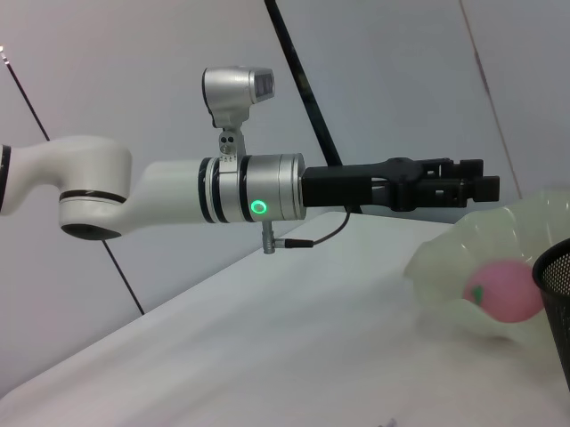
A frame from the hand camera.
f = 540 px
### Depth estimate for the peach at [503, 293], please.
About 0.419 meters

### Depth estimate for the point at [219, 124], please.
About 0.422 meters

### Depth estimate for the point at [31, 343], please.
About 0.796 meters

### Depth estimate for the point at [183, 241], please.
About 0.887 meters

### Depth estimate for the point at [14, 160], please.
About 0.458 meters

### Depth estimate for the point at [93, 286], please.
About 0.831 meters

